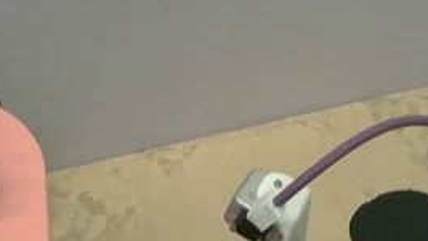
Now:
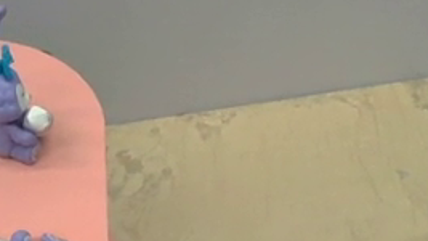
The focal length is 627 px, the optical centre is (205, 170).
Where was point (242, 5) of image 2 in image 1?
[193, 37]
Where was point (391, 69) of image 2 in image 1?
[350, 90]
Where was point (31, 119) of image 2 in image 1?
out of view
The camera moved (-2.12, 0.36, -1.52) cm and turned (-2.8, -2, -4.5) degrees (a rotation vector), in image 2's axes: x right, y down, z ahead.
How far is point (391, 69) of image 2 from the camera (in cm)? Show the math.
In image 1: (350, 90)
Lens distortion: small
With the camera's turn undone = (350, 90) rotated by (2.8, 2, 4.5) degrees = (382, 71)
Disparity in x = 382 - 391 = -9 px, too small to triangulate
Depth by eye ~ 97.6 cm
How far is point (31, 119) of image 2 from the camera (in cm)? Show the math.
In image 1: out of view, so can't triangulate
Depth by eye ~ 35.9 cm
